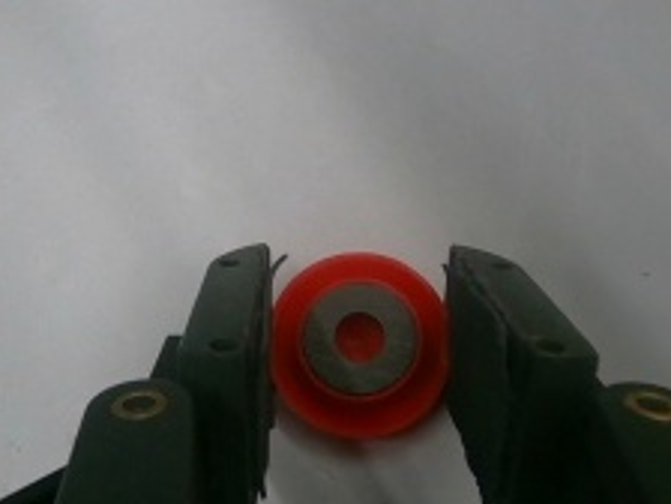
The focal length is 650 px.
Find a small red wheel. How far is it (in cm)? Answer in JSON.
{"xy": [357, 367], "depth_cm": 8.8}
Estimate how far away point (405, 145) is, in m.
0.12
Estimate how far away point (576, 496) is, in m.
0.07
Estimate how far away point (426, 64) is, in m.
0.13
